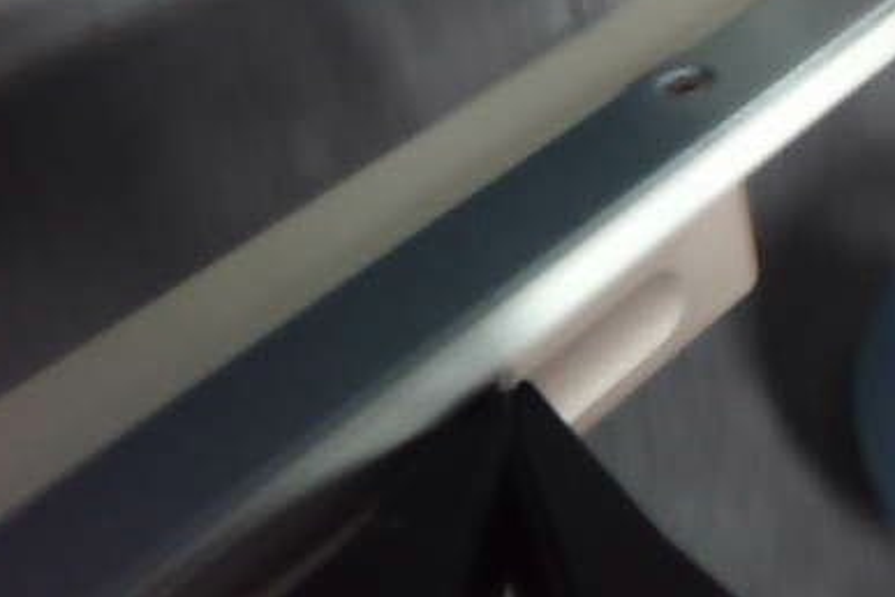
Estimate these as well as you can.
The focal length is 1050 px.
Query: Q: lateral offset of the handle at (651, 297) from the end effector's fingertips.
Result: Should be 2.1 centimeters to the right.
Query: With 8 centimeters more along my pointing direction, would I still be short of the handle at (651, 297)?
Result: No.
